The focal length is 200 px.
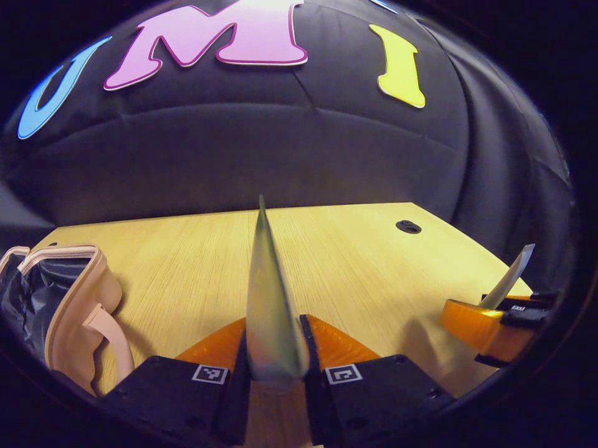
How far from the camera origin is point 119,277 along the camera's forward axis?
189 millimetres

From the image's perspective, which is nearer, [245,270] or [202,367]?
[202,367]

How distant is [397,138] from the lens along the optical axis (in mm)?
367

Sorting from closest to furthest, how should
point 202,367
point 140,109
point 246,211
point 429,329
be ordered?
point 202,367 → point 429,329 → point 140,109 → point 246,211

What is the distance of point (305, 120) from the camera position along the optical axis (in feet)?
1.000

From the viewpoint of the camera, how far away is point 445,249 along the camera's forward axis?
0.986 ft

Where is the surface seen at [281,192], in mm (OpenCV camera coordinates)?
(-34, -69, 381)

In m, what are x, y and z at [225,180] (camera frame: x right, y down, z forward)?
(-0.133, -0.093, 0.341)

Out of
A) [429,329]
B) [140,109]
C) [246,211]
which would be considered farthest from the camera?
[246,211]

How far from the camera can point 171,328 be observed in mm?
147

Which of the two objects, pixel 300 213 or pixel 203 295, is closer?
pixel 203 295

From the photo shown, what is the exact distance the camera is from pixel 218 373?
57 mm

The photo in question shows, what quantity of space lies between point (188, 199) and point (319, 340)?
35.9 cm

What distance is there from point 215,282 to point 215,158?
236mm

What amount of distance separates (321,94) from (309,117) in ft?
0.191

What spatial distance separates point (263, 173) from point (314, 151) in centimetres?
10.7

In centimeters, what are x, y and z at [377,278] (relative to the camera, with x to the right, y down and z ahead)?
(10.5, 8.0, 23.9)

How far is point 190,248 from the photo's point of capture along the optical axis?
0.277 meters

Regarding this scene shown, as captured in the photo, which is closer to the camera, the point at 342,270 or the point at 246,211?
the point at 342,270

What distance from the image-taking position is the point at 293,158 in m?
0.345

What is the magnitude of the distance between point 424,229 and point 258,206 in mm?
354

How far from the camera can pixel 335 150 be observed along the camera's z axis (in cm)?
35.5

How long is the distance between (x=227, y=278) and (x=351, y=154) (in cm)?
33.5
